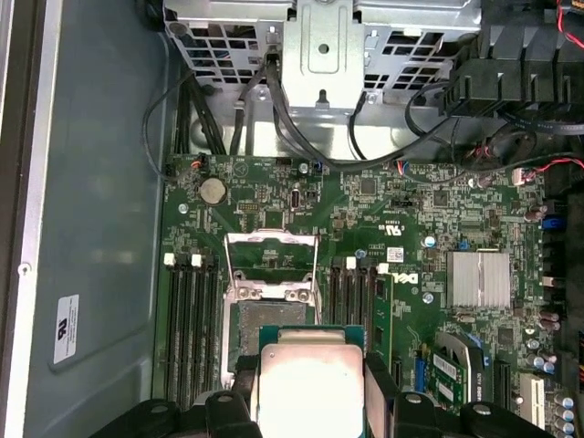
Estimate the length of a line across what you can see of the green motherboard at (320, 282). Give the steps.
Physical span ≈ 29.9 cm
Endpoints: (159, 280), (541, 286)
Span in the image = sqrt((541 - 159)^2 + (286 - 280)^2) = 382 px
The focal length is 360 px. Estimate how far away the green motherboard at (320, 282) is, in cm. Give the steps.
Depth = focal length * physical span / span in the image = 360 * 29.9 / 382 = 28.2 cm
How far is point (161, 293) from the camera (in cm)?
28.0
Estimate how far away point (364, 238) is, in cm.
28.5
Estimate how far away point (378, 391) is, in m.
0.12
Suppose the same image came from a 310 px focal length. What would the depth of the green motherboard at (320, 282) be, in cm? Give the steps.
Depth = focal length * physical span / span in the image = 310 * 29.9 / 382 = 24.3 cm
